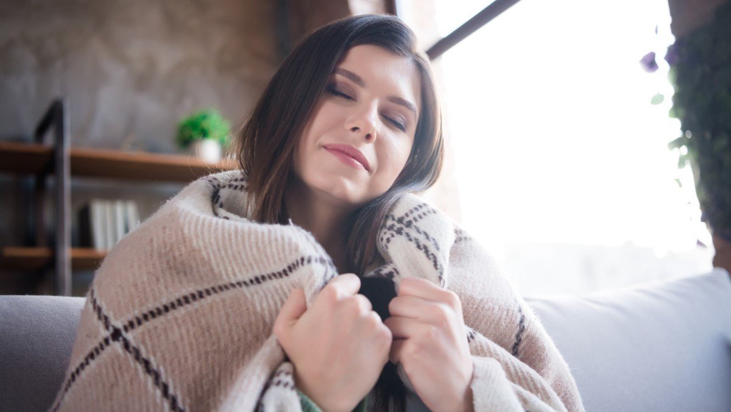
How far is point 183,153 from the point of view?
2.77 meters

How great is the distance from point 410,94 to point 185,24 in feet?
7.89

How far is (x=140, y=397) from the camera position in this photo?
0.59 m

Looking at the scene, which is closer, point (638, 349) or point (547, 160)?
point (638, 349)

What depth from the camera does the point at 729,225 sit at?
1.37m

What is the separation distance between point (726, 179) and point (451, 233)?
904 mm

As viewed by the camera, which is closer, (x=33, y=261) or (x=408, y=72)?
(x=408, y=72)

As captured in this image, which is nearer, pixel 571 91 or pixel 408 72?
pixel 408 72

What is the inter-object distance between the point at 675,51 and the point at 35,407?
1556mm

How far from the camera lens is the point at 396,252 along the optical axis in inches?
30.4

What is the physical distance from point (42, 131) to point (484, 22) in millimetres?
1937

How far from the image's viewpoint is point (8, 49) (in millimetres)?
2531

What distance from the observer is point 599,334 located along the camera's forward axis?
1046 mm

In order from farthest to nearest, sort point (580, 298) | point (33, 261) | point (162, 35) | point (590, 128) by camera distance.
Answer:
1. point (162, 35)
2. point (33, 261)
3. point (590, 128)
4. point (580, 298)

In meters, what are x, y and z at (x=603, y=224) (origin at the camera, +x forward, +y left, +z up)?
(1.95, -0.81, -0.06)

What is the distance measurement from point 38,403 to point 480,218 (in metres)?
2.03

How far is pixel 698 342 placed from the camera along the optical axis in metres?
1.15

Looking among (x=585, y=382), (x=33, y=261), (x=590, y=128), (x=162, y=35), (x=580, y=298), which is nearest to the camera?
(x=585, y=382)

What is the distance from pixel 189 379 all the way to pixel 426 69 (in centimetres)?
66

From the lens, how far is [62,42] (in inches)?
105

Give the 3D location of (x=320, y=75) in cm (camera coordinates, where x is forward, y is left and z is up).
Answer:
(89, 7, 20)

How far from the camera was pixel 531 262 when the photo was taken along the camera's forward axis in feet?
7.53

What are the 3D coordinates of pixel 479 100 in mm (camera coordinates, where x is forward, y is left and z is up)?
(2467, -494, 455)
